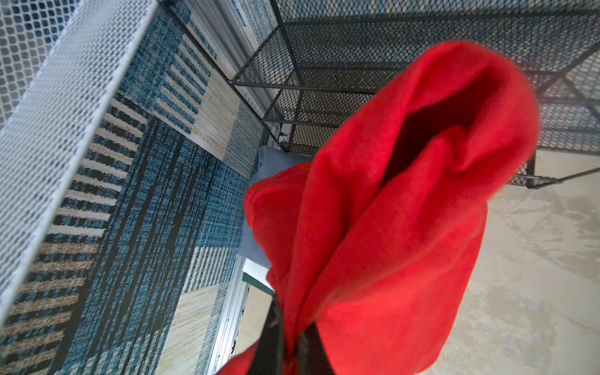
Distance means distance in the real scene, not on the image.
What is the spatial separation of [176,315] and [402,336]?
0.337 m

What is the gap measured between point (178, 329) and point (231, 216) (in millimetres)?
191

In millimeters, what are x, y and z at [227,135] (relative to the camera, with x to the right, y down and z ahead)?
(-111, -77, 376)

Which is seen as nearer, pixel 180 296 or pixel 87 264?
pixel 87 264

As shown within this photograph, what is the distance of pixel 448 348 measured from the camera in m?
0.297

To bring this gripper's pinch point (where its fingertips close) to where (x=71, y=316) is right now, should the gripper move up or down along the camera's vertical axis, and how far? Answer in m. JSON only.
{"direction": "down", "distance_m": 0.070}

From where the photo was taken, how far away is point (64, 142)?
11.4 cm

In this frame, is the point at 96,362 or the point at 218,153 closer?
the point at 96,362

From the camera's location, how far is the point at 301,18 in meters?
0.269

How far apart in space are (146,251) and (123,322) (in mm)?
78

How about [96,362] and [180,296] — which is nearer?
[96,362]

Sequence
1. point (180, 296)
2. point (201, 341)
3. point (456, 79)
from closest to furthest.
point (456, 79)
point (180, 296)
point (201, 341)

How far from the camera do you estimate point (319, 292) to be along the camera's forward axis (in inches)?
3.03

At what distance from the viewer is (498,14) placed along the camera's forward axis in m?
0.216

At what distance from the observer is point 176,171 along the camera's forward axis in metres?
0.286

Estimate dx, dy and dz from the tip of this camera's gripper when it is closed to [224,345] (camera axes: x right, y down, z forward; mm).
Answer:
(-125, 246, 313)

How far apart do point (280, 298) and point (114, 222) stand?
0.747ft

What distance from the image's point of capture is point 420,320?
131mm

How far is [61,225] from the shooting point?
181 millimetres

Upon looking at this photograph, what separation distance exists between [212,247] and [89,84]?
1.026 ft

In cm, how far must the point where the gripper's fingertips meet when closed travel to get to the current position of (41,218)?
12.4

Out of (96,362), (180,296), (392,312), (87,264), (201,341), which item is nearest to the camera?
(392,312)

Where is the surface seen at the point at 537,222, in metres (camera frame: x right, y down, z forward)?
(0.361, 0.055, 0.304)

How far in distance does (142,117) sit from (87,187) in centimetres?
8.5

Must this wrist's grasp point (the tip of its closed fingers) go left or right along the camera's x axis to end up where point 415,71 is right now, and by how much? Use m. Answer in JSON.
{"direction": "right", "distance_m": 0.049}

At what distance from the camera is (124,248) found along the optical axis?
0.236 metres

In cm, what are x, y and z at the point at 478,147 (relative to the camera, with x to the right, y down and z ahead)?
(7.6, -1.3, 8.3)
